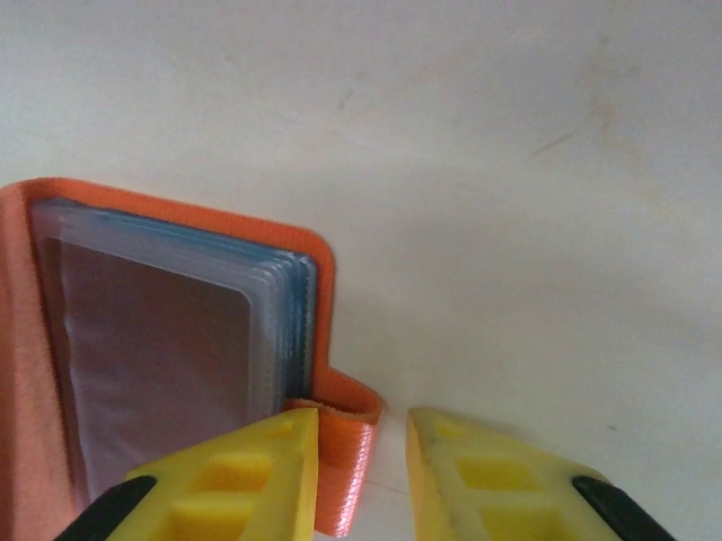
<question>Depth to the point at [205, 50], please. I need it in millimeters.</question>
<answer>About 83 millimetres.</answer>
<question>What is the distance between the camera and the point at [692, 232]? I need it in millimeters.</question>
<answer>About 66 millimetres.</answer>
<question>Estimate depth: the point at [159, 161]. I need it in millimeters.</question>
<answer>About 95 millimetres.</answer>
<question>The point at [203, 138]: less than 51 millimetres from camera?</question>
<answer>No.</answer>
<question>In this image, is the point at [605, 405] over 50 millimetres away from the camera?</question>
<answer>Yes.</answer>
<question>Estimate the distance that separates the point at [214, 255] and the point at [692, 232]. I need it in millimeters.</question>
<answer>About 82 millimetres.</answer>
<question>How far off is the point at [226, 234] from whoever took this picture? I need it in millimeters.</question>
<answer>About 95 millimetres.</answer>
